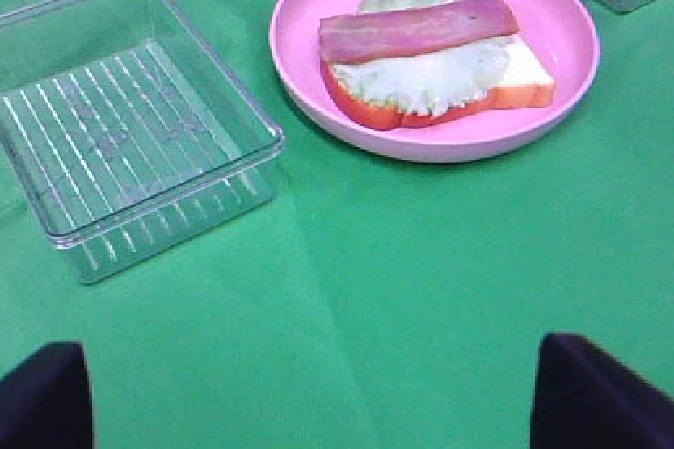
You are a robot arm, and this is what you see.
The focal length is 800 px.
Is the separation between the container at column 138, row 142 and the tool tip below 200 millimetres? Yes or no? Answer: No
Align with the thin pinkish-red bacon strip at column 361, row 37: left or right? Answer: Right
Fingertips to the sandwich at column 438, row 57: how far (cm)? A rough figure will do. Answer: 41 centimetres
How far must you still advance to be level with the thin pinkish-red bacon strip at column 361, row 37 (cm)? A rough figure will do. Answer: 41 centimetres
